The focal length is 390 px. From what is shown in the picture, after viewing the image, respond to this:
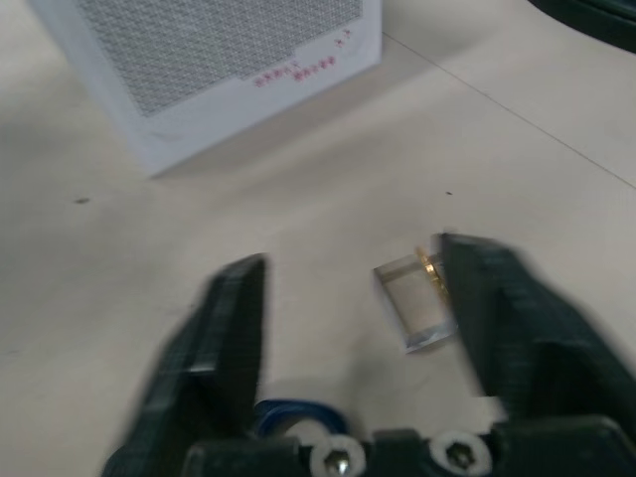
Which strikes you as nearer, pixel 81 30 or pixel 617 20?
pixel 81 30

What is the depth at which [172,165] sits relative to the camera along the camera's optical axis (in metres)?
0.210

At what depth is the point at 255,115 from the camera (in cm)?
21.3

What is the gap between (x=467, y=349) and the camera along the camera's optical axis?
0.285ft

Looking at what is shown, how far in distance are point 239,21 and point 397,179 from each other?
105 millimetres

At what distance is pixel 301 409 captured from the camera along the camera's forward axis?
128 millimetres

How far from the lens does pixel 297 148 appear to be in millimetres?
220

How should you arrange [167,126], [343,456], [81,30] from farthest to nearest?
[167,126], [81,30], [343,456]

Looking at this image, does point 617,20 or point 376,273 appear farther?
point 617,20

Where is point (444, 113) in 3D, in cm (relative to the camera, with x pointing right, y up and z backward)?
(7.5, 7.1, -22.4)

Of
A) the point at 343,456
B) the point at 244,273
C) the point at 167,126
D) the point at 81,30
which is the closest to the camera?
the point at 343,456

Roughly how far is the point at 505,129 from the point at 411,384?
15.1cm

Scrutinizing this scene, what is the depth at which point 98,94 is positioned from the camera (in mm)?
170

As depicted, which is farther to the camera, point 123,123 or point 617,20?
point 617,20

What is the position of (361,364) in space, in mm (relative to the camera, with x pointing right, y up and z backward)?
(18, -46, -144)

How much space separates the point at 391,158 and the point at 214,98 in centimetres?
9.6

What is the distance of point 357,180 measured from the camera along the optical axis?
0.201 m

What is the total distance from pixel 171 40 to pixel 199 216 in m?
0.079

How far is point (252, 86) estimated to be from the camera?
0.202 m

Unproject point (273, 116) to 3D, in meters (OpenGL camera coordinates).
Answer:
(-0.022, 0.068, -0.220)

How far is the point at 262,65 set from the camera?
0.196 meters

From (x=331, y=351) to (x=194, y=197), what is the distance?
10.8cm

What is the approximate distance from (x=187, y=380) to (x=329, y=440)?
25 millimetres
